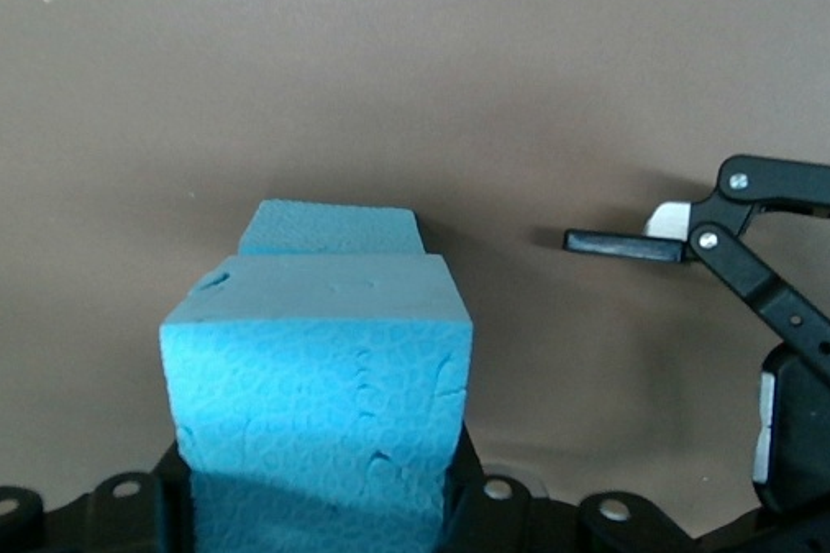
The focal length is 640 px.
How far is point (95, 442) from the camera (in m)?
0.270
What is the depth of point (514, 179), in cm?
24.9
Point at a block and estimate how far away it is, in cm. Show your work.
Pixel: (286, 227)
Endpoints: (248, 227), (417, 227)
Size in pixels = 417 - 248 = 169 px
True size ≈ 5.5 cm
Depth = focal length · true size / size in pixels = 640 · 5.5 / 169 = 20.8 cm
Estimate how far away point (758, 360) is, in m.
0.271
